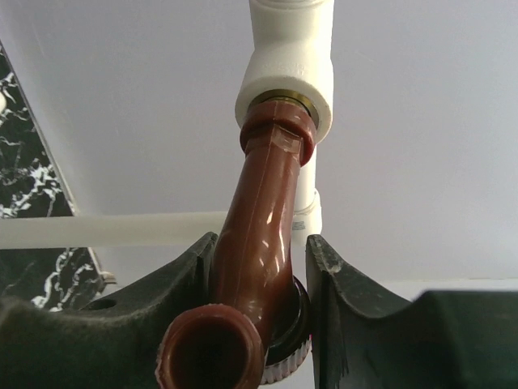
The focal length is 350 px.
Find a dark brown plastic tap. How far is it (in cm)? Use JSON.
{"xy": [218, 336], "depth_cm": 7.6}
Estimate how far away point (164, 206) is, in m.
0.626
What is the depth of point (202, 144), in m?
0.564
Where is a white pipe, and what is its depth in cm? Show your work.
Position in the image: (169, 228)
Edges: (81, 216), (82, 246)
Size in the image = √((82 - 81)² + (246 - 216)²) = 30 px
Actual size ≈ 2.4 cm
Depth = focal length · actual size / size in the image = 350 · 2.4 / 30 = 28.0 cm
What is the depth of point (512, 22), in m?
0.464
